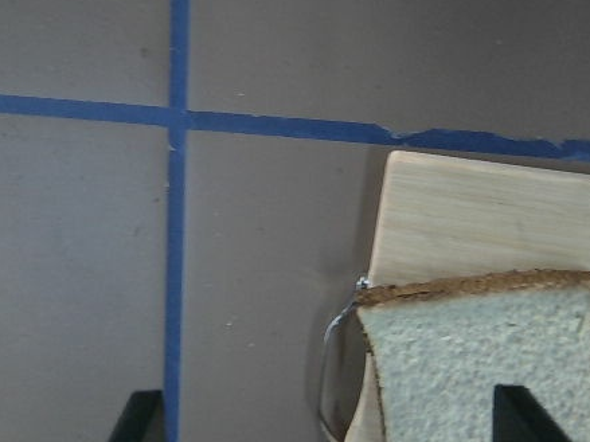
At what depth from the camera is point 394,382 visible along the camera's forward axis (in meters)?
0.273

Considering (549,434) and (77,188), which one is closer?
(549,434)

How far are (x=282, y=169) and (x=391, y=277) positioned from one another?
2.95 inches

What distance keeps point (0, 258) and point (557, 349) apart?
11.78 inches

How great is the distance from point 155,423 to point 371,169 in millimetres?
190

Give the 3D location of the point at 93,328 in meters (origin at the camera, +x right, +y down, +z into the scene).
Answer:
(-0.116, 0.062, 0.363)

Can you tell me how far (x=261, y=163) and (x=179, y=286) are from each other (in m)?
0.085

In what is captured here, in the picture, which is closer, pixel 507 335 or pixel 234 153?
pixel 507 335

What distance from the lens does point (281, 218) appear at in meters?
0.320

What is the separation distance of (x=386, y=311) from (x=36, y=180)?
8.10 inches

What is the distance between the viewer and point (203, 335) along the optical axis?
348mm

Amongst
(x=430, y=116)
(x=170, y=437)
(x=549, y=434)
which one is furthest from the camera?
(x=170, y=437)

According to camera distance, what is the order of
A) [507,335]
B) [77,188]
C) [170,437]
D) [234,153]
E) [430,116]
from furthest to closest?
1. [170,437]
2. [77,188]
3. [234,153]
4. [430,116]
5. [507,335]

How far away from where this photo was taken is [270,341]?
34.1 cm

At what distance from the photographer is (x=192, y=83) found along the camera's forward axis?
30.9cm

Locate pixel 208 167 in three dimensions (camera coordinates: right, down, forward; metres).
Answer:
(-0.044, -0.028, 0.320)

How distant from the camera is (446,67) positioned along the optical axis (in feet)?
0.928

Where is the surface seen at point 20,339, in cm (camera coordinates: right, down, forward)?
(-16.5, 7.1, 37.6)

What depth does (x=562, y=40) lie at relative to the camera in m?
0.270

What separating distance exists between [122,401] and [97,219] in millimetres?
111

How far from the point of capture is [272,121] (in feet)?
1.004

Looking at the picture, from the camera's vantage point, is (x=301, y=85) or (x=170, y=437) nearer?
(x=301, y=85)

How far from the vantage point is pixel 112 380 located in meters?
0.370
